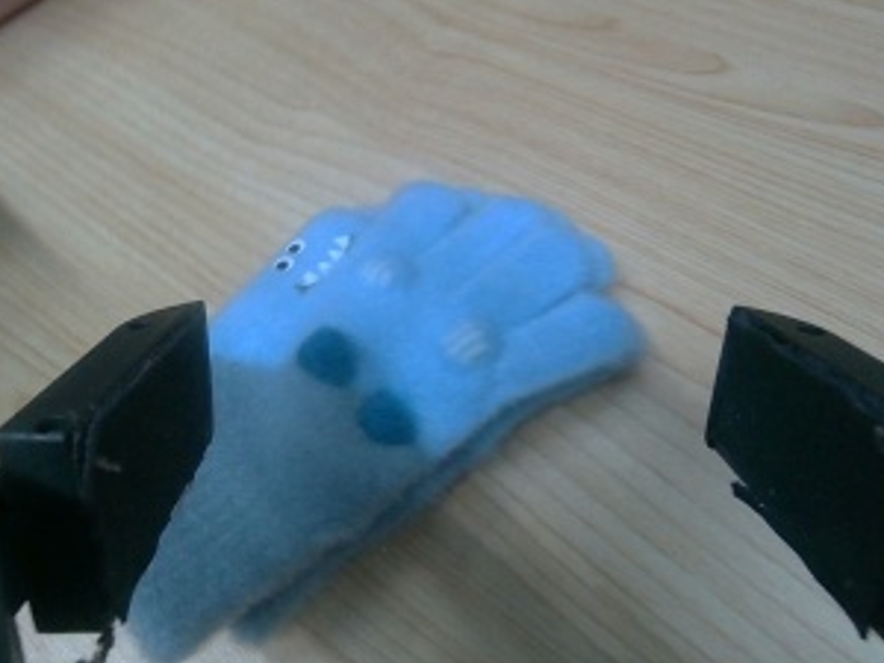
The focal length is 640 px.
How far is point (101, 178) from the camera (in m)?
0.219
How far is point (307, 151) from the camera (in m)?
0.214
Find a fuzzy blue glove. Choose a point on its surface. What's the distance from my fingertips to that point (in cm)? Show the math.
Where the fingertips would meet: at (446, 361), depth: about 11.2 cm
Fuzzy blue glove: at (425, 319), depth: about 15.9 cm
Forward = object depth - fingertip depth = 15.9 - 11.2 = 4.7 cm
Right of the fingertips: about -0.1 cm
Down from the fingertips: about -0.7 cm
Straight-line distance = sqrt(forward^2 + right^2 + down^2) = sqrt(4.7^2 + (-0.1)^2 + (-0.7)^2) = 4.8 cm
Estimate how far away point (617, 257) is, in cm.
17.9
